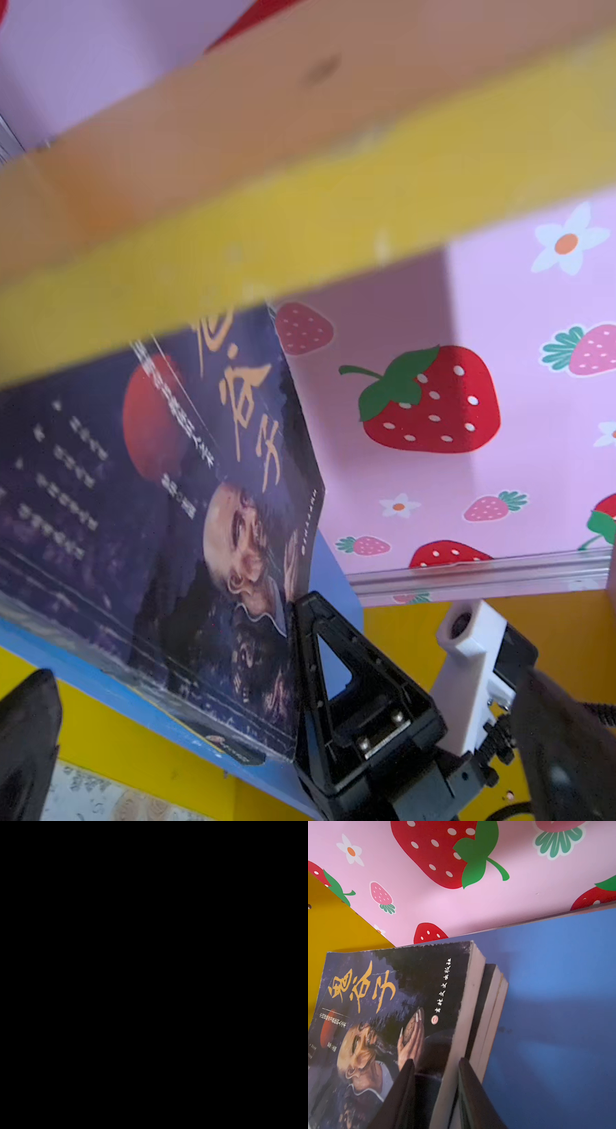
the portrait book at <380, 1024> L-R distance from jaws: 0.04m left.
sensor-to-portrait book at <380, 1024> distance: 0.13m.
